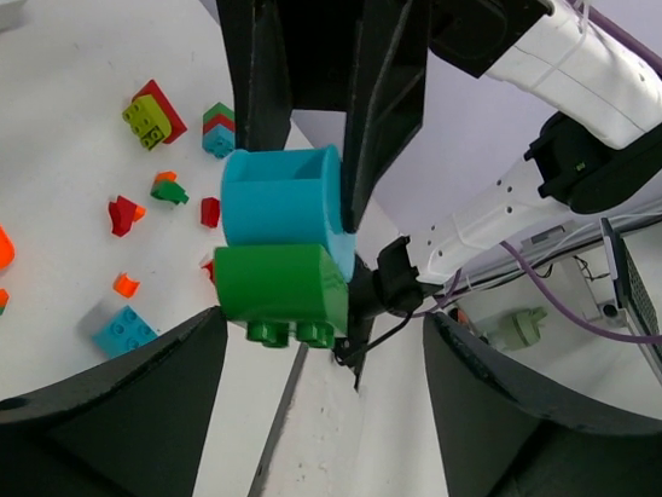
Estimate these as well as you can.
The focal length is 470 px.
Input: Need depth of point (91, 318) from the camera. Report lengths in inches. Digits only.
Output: 15
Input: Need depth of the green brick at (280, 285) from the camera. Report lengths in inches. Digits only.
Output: 5
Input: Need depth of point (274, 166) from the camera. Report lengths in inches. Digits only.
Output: 6
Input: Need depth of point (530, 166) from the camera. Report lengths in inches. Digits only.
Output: 19
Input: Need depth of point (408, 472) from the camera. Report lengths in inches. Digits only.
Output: 27
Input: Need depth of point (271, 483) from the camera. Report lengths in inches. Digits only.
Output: 18
